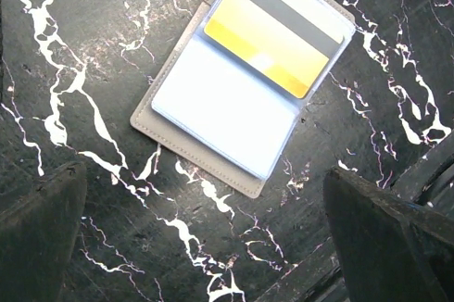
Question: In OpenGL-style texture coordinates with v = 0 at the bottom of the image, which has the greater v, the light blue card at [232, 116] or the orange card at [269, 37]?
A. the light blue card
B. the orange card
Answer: B

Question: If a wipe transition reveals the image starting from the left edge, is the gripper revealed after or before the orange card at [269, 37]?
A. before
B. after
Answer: A

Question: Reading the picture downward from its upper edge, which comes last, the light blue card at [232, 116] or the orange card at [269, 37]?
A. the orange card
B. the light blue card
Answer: B

